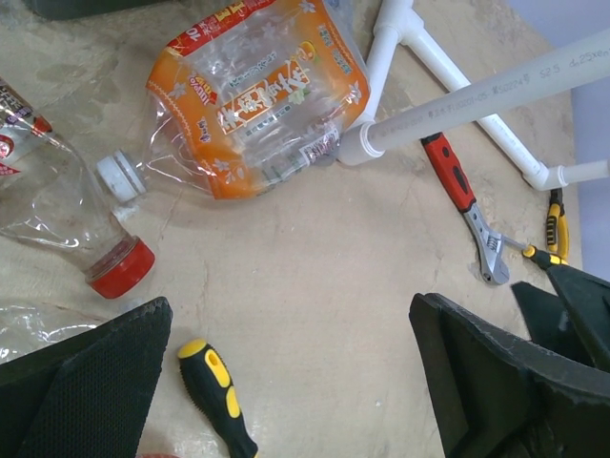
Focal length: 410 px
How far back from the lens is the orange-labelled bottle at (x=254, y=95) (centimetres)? Close to 29.6 cm.
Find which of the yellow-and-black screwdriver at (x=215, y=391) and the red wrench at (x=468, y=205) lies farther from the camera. The red wrench is the more distant one.
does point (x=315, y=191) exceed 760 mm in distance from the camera No
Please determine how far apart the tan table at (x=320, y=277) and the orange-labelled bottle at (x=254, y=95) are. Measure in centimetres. roughly 17.3 cm
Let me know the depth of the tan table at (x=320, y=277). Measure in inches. Looks like 15.1 in.
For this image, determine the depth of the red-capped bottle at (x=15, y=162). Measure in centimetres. It's about 21.7 cm away.
